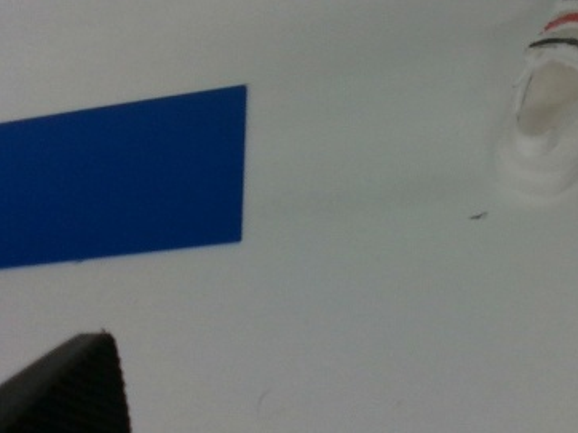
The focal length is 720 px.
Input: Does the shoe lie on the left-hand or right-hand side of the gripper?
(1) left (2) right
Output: 2
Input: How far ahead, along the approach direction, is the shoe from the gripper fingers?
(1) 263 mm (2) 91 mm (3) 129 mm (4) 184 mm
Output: 1
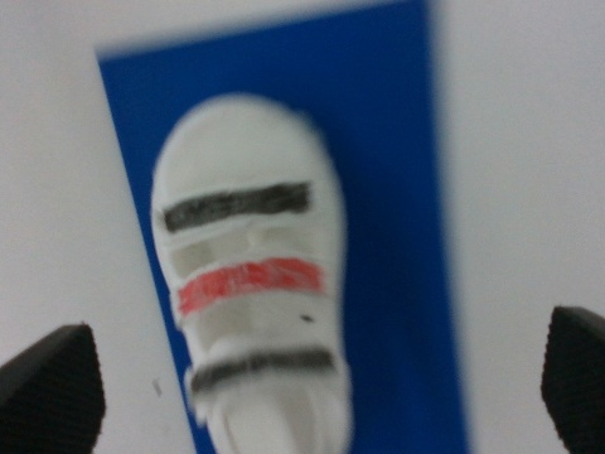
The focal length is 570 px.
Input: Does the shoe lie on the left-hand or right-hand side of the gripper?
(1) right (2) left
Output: 2
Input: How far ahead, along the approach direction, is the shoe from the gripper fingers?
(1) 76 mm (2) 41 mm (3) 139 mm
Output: 1
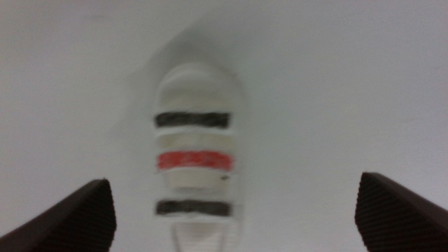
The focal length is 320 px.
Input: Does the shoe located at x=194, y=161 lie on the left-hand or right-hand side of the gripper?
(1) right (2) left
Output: 2
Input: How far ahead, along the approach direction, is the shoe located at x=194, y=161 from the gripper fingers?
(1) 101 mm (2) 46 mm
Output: 2
